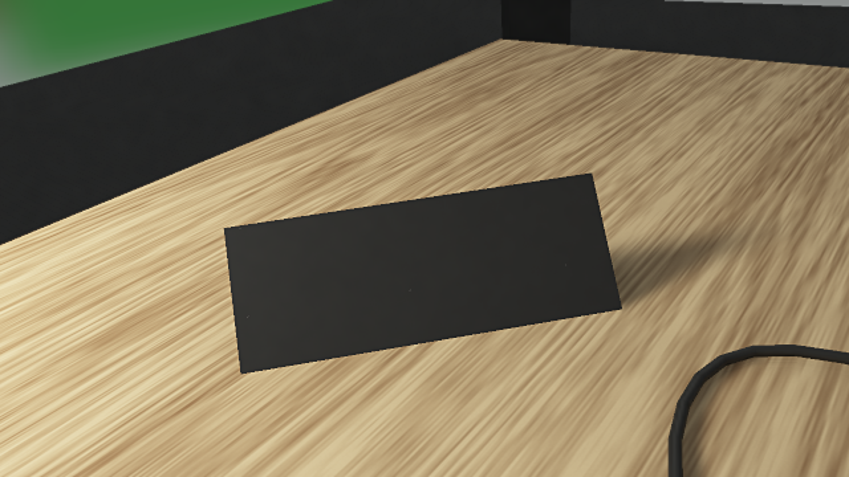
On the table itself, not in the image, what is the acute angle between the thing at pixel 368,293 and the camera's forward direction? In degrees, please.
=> 84°
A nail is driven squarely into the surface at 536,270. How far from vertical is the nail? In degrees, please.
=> 50°
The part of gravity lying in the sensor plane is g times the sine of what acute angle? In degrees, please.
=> 60°
